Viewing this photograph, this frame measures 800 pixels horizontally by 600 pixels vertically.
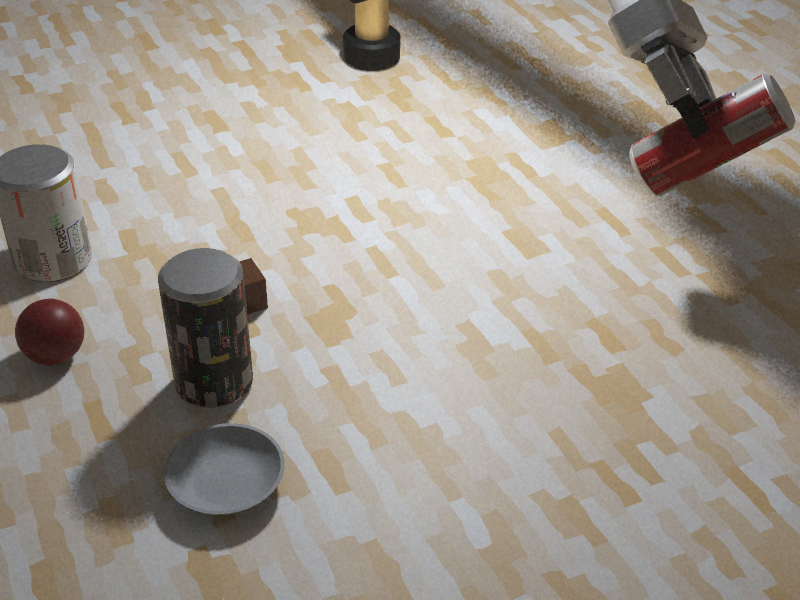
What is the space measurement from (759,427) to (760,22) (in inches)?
30.15

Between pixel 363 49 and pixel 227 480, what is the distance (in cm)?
66.5

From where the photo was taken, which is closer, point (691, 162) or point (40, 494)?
point (40, 494)

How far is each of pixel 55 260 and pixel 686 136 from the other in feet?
1.90

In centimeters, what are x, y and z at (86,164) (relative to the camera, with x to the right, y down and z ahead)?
(-33.7, -14.6, 120.6)

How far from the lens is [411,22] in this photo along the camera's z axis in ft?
4.85

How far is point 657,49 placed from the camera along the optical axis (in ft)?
3.10

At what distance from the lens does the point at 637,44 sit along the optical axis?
0.95 meters

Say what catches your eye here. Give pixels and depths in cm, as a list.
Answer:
- ball (49, 331): 92.9 cm
- can (724, 140): 94.7 cm

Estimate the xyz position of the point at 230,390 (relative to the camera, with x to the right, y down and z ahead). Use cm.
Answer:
(-13.9, 7.4, 91.9)

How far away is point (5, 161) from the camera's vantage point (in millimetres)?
1009

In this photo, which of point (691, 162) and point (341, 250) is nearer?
point (691, 162)

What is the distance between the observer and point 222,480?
0.86 m

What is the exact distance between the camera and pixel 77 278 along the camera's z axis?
3.468ft

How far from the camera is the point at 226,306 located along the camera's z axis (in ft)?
2.84

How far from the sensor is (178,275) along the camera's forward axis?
2.848 ft

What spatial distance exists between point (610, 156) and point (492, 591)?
595 mm

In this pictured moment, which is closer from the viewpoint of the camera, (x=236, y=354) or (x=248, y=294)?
(x=236, y=354)
